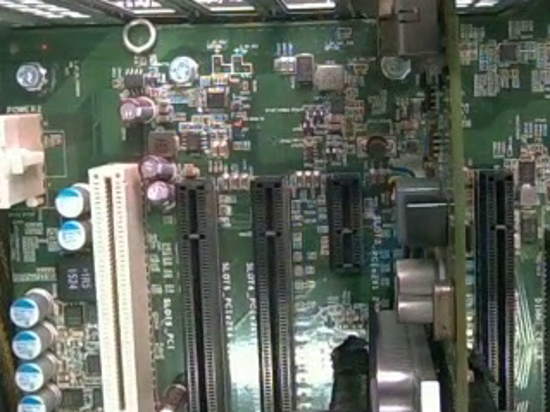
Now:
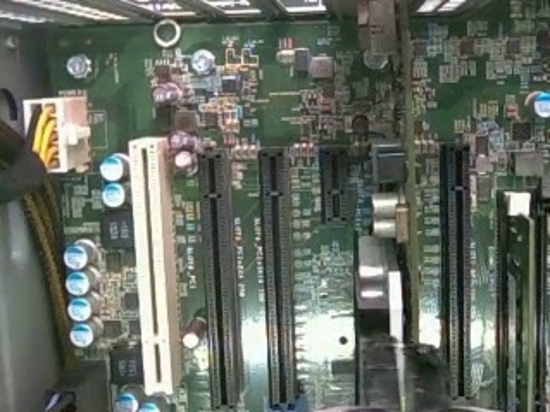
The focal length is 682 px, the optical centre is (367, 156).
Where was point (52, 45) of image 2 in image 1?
[0, 51]
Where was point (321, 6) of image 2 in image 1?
[329, 2]
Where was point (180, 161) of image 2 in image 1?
[154, 193]
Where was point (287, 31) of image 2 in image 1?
[287, 34]
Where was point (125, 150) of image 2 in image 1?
[85, 180]
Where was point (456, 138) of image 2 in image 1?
[495, 165]
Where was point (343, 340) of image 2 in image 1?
out of view
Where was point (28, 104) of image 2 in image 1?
out of view
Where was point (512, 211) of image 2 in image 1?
out of view
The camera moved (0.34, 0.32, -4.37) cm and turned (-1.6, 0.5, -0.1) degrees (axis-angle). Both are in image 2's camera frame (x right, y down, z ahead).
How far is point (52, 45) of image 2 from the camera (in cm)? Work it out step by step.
Same point in image 1: (0, 51)
Lens distortion: small
With the camera's turn undone = (0, 51) rotated by (1.6, -0.5, 0.1) degrees = (-9, 30)
Parallax in x = -9 - 52 = -61 px
Pixels from centre = -9 - 367 = -376 px
Depth = (focal length * move right - pixels from centre * move ahead) / parallax = (682 * 0.34 - (-376) * (-4.37)) / (-61) = (231.88 - 1643.12) / (-61) = -1411.24 / (-61) = 23.1 cm
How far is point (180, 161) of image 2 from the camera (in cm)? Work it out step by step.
Same point in image 1: (154, 193)
Lens distortion: small
With the camera's turn undone = (154, 193) rotated by (1.6, -0.5, 0.1) degrees = (148, 174)
Parallax in x = 148 - 180 = -32 px
Pixels from centre = 148 - 367 = -219 px
Depth = (focal length * move right - pixels from centre * move ahead) / parallax = (682 * 0.34 - (-219) * (-4.37)) / (-32) = (231.88 - 957.03) / (-32) = -725.15 / (-32) = 22.7 cm
